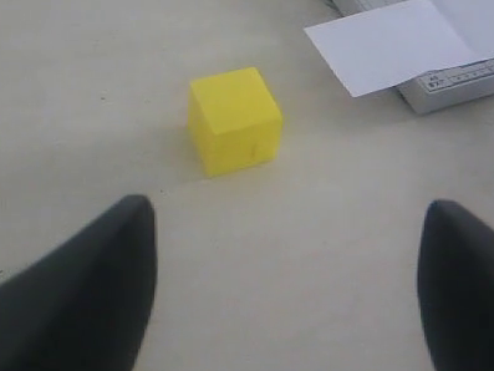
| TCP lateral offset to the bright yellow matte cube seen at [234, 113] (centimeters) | left by 4.0 |
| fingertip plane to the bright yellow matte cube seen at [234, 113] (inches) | 13.7 |
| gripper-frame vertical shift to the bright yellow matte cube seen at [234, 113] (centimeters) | down by 10.8 |
